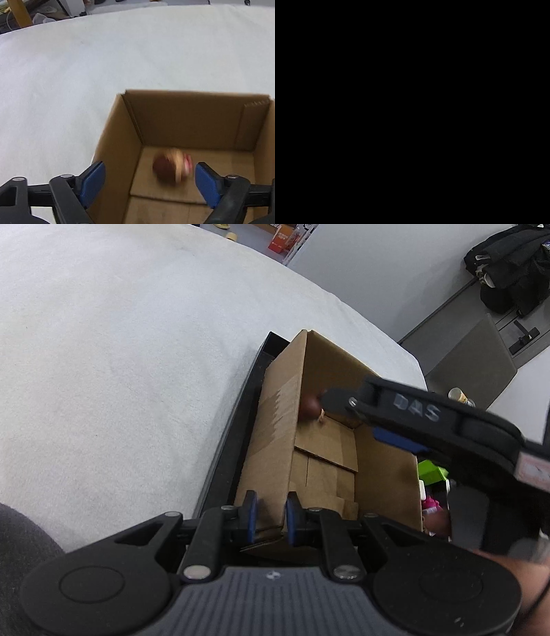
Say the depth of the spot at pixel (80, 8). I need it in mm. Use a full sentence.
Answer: The image puts the spot at pixel (80, 8) at a depth of 1706 mm.
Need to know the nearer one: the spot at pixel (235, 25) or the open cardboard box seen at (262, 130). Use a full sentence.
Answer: Of the spot at pixel (235, 25) and the open cardboard box seen at (262, 130), the one in front from the camera's view is the open cardboard box seen at (262, 130).
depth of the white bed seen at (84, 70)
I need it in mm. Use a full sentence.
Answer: The image puts the white bed seen at (84, 70) at a depth of 459 mm.
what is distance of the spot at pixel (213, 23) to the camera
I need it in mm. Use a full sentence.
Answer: The camera sees the spot at pixel (213, 23) at a depth of 471 mm.
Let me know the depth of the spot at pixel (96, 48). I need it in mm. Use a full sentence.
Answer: The camera depth at the spot at pixel (96, 48) is 508 mm.
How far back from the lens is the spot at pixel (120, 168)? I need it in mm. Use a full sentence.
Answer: Looking through the camera, the spot at pixel (120, 168) is about 228 mm away.
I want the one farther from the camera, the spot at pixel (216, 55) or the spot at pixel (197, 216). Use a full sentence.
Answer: Ranking the spot at pixel (216, 55) and the spot at pixel (197, 216) by depth, the farther comes out as the spot at pixel (216, 55).
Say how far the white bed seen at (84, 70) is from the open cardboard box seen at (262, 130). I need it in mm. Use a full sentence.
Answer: The actual distance between the white bed seen at (84, 70) and the open cardboard box seen at (262, 130) is close to 366 mm.
